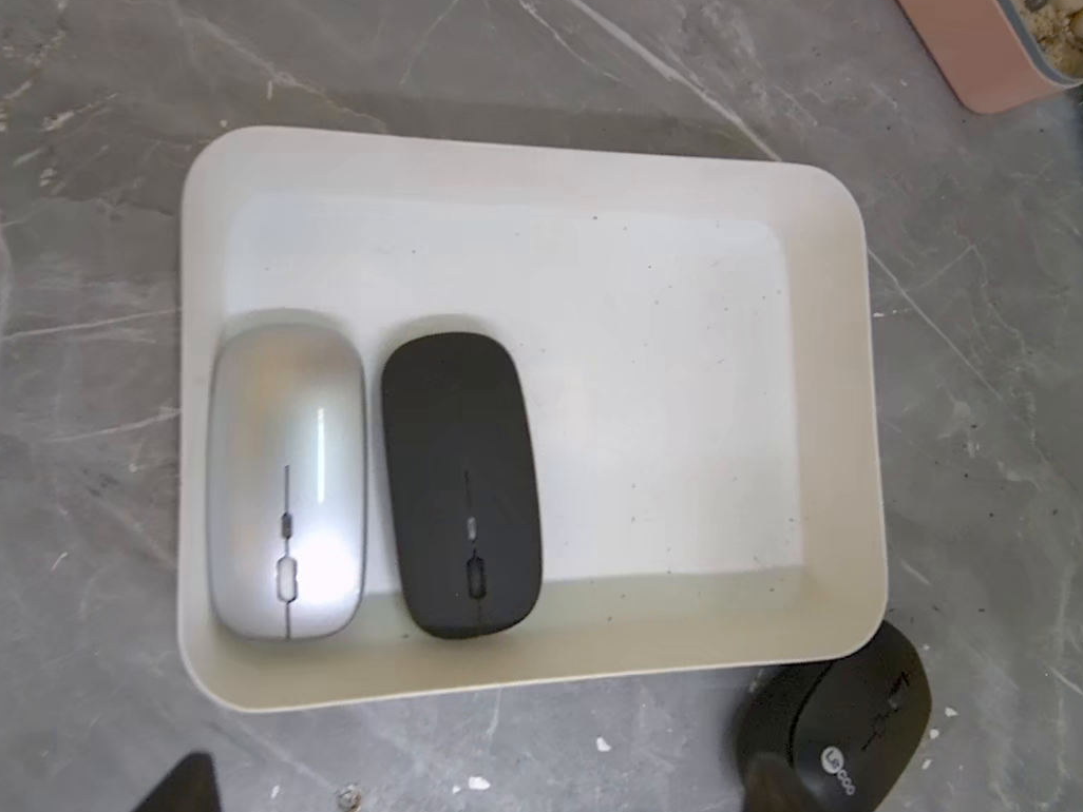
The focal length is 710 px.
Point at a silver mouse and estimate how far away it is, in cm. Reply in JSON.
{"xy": [286, 476], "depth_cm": 25.2}
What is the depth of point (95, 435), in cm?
26.5
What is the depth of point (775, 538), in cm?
31.9
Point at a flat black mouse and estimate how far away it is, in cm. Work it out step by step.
Position in the image: (459, 485)
Opposite edges: (390, 493), (537, 476)
Size in pixels = sqrt((537 - 390)**2 + (493 - 476)**2) = 148 px
True size ~ 5.7 cm
Distance from the camera = focal length * true size / size in pixels = 710 * 5.7 / 148 = 27.3 cm
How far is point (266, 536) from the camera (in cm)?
25.0
